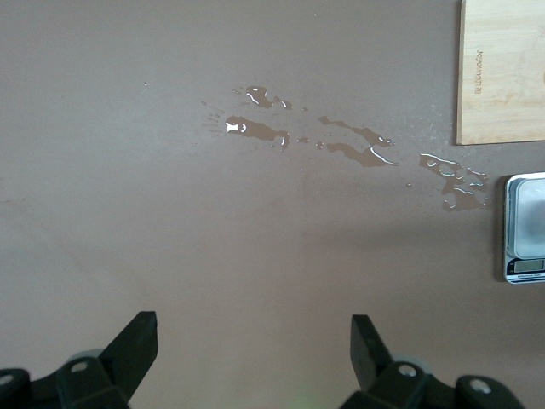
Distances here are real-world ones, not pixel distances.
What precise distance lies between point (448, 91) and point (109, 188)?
2.083 ft

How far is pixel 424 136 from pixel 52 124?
0.670m

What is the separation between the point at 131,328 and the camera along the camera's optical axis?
13.2cm

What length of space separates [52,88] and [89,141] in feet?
0.362

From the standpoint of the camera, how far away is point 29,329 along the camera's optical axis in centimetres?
66.2

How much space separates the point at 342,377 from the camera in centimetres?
67.1

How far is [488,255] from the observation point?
2.042 ft

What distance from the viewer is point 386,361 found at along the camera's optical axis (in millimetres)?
114

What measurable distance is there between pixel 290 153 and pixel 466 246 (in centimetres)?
37.5

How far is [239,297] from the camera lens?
64.4 cm

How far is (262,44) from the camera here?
22.22 inches

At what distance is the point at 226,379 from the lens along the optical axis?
675 millimetres

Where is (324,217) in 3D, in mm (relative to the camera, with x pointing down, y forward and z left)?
(18, 615, -92)

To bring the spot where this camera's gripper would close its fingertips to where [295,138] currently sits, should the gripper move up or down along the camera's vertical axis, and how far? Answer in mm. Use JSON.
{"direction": "up", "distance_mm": 187}

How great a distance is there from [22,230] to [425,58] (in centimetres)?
80.4

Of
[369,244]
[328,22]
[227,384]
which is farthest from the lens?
[227,384]

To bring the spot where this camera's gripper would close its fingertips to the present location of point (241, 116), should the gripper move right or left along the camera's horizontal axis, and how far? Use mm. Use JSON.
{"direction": "left", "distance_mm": 50}

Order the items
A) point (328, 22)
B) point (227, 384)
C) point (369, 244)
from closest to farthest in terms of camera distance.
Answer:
point (328, 22) → point (369, 244) → point (227, 384)

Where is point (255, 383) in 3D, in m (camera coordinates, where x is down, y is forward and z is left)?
(0.362, 0.676, 0.041)

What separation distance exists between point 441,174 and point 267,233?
0.336 meters

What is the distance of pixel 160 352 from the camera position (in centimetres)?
66.7

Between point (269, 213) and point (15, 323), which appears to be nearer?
point (269, 213)

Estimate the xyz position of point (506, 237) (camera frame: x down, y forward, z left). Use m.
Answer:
(0.053, 0.593, -0.419)

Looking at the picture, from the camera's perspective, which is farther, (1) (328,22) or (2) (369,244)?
(2) (369,244)

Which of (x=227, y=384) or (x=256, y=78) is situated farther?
(x=227, y=384)

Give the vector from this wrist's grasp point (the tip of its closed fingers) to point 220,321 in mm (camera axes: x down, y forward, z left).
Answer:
(163, 489, 97)

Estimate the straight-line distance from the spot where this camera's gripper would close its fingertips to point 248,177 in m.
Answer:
0.457
